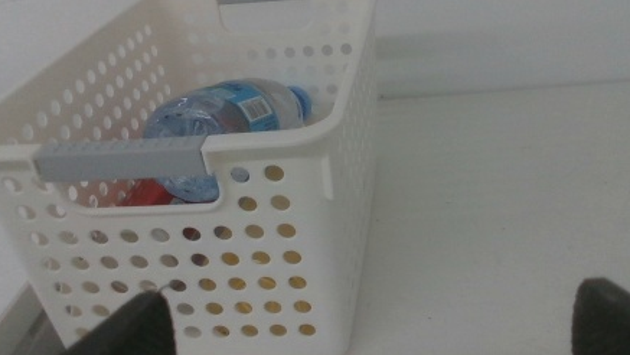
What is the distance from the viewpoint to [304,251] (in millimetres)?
296

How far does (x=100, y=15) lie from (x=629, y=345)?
60.6cm

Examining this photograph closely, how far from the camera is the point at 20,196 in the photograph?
0.293m

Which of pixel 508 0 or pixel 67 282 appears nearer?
pixel 67 282

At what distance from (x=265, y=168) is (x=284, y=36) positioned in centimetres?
26.2

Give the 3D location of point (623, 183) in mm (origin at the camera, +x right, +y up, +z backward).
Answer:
(219, -5, -451)

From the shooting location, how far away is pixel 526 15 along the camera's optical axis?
0.575 meters

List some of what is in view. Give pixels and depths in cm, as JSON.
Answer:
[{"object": "grey handle strip", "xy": [126, 160], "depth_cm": 26.7}]

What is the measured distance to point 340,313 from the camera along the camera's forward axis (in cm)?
32.6

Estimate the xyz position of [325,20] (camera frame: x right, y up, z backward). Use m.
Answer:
(0.008, 0.119, -0.495)

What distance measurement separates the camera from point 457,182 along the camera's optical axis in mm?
486

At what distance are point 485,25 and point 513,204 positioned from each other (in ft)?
0.682

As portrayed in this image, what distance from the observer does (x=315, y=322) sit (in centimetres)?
32.4

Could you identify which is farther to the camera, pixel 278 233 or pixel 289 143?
pixel 278 233

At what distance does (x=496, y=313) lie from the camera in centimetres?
35.9

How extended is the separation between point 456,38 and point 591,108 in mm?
137

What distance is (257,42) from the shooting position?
1.693 feet

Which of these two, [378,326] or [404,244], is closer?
[378,326]
